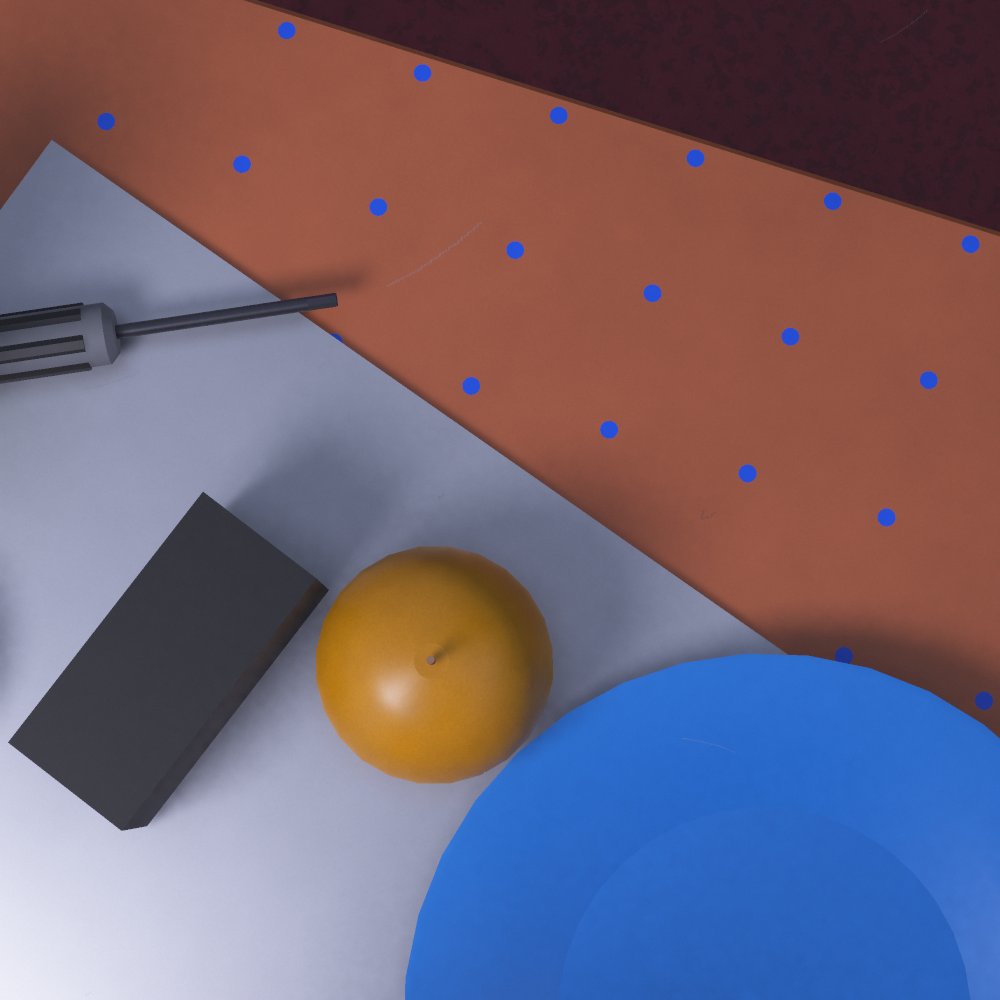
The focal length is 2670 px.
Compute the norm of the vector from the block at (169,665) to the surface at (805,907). 22.8 cm.
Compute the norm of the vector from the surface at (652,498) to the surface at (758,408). 4.8 cm.
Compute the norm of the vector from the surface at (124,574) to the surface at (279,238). 12.8 cm.
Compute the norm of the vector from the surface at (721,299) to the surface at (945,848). 20.1 cm.
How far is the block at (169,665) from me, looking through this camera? 84.9 cm.
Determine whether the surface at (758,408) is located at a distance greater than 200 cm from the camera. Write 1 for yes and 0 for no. 0
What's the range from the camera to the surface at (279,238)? 92.5 cm.
